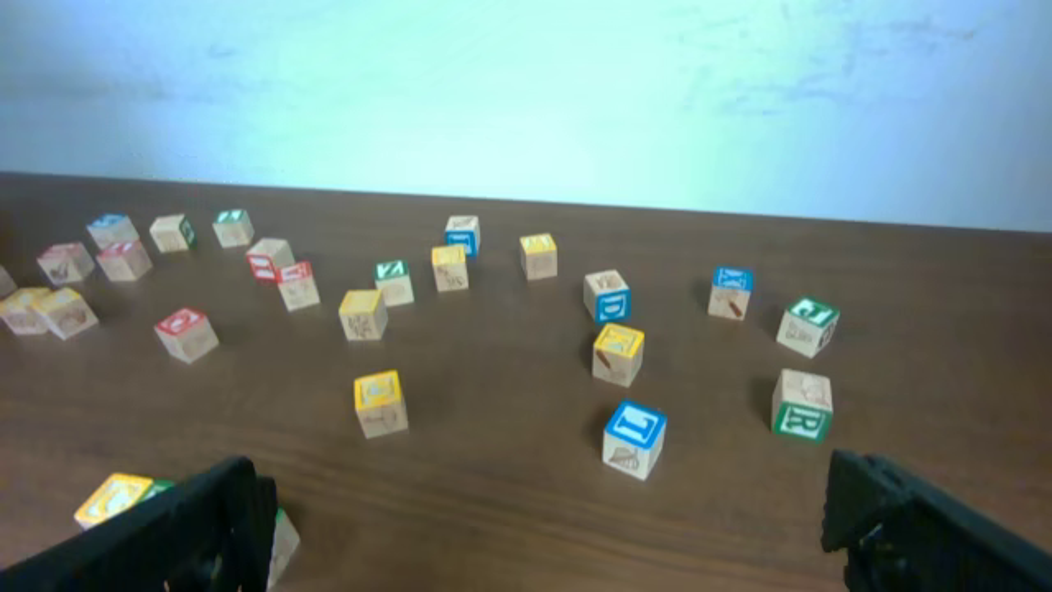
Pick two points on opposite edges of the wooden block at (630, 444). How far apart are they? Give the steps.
Physical span: about 4.1 cm
Opposite edges: (620, 468), (647, 408)
Span in the image = sqrt((647 - 620)^2 + (468 - 408)^2) = 66 px
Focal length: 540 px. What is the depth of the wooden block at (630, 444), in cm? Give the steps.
Depth = focal length * physical span / span in the image = 540 * 4.1 / 66 = 33.5 cm
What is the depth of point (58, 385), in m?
0.43
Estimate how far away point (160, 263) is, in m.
0.58
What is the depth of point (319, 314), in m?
0.49
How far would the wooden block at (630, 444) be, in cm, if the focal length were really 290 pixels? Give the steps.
Depth = focal length * physical span / span in the image = 290 * 4.1 / 66 = 18.0 cm
